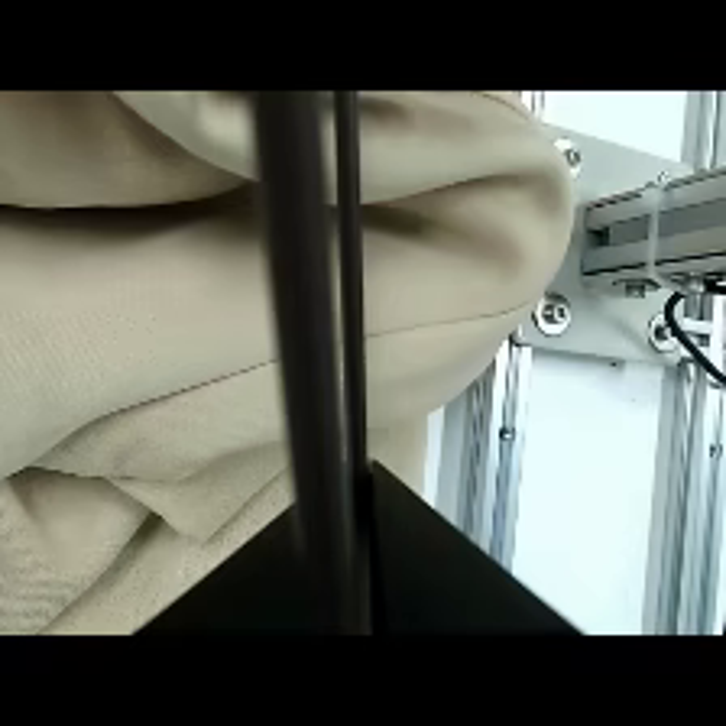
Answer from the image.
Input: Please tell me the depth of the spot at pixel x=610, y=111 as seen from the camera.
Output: Roughly 37.4 cm
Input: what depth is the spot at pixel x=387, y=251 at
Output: Roughly 22.5 cm
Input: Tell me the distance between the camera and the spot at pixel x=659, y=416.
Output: Roughly 39.5 cm
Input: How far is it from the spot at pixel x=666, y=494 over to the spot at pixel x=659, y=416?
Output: Roughly 4.0 cm
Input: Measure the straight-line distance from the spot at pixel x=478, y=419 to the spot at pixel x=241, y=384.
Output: Roughly 14.9 cm
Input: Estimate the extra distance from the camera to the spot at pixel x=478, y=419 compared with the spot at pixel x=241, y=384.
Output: Roughly 11.7 cm
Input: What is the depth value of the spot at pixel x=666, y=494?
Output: Roughly 39.8 cm
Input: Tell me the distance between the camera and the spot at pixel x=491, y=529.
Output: Roughly 35.0 cm
